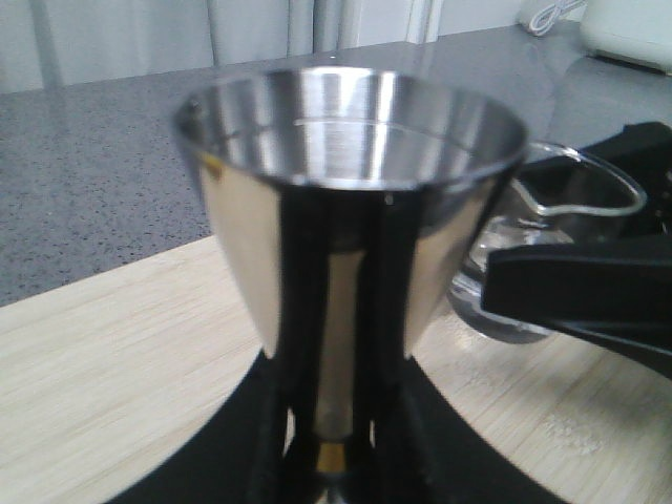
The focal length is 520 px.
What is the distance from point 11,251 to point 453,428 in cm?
28.0

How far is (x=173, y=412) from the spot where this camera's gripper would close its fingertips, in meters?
0.10

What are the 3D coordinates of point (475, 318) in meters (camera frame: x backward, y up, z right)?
(-0.200, -0.034, 0.053)

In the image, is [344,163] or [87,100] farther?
[87,100]

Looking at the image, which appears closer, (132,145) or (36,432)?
(36,432)

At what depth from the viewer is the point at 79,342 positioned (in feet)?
0.68

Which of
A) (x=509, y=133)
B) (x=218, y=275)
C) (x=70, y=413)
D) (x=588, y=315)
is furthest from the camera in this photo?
(x=218, y=275)

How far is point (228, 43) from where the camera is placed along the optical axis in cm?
62.7

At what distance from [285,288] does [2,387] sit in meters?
0.17

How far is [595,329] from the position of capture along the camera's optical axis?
6.15 inches

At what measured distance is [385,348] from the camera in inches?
2.69

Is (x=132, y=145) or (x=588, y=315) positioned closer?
(x=588, y=315)

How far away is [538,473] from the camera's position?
184 mm

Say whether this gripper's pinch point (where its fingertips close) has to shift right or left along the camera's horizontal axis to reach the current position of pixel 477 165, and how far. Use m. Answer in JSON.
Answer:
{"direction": "right", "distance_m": 0.025}

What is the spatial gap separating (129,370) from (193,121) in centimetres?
15.5

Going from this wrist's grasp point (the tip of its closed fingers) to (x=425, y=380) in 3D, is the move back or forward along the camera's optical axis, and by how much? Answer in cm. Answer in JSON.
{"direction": "back", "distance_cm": 3.0}

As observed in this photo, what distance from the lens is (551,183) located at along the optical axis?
0.19m

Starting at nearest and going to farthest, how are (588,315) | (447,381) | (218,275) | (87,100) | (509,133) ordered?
1. (509,133)
2. (588,315)
3. (447,381)
4. (218,275)
5. (87,100)

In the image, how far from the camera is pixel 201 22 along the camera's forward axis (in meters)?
0.58

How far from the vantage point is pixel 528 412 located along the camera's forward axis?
0.21 m

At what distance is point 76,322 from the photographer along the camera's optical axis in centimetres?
21.6

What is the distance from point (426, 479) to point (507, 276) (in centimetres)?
10.3

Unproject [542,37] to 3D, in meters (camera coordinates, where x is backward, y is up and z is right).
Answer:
(-0.970, 0.359, 0.382)

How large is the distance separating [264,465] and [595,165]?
16.7 cm

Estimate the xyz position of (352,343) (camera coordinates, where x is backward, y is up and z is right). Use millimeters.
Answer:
(-65, -14, 2)

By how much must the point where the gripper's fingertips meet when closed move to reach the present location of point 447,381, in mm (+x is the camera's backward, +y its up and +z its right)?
(-99, -30, 46)
